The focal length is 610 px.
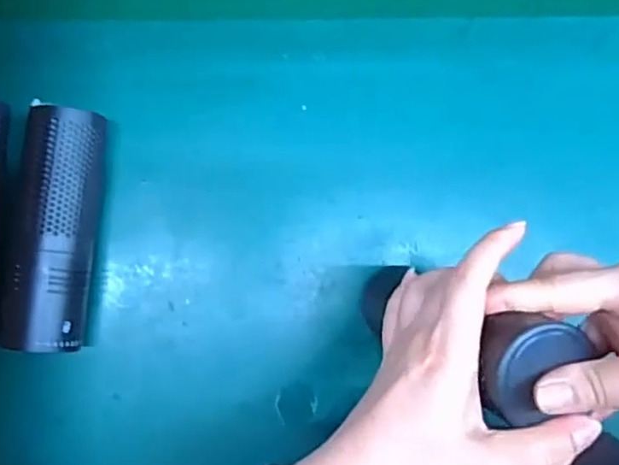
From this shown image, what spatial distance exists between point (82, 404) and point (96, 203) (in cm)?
14.1

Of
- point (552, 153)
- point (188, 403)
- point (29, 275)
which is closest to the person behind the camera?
point (29, 275)

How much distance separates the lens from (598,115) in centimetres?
50.3

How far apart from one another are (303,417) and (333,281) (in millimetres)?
99

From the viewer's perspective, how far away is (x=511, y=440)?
29.1cm

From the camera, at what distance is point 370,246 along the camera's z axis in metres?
0.47

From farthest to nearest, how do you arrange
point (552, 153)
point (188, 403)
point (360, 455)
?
point (552, 153) > point (188, 403) > point (360, 455)

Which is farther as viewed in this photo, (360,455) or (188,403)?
(188,403)

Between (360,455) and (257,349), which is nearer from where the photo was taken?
(360,455)

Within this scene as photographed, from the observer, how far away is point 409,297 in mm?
356

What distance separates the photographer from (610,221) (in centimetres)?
48.9

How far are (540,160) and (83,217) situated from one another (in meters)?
0.35

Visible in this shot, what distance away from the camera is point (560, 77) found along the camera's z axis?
0.50m

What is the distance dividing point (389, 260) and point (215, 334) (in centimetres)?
14.0

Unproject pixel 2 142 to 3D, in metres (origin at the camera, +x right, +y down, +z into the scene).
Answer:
(-0.219, -0.064, 0.407)

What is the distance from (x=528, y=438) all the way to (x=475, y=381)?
3.1cm

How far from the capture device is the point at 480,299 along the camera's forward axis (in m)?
0.30

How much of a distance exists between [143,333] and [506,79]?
34.6 cm

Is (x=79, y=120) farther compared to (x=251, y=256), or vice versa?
(x=251, y=256)

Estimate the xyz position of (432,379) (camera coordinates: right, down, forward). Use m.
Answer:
(0.056, 0.068, 0.297)

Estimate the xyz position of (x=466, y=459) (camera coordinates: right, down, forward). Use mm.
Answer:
(68, 100, 287)

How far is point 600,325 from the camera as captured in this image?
333 mm

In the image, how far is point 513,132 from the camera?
496 millimetres
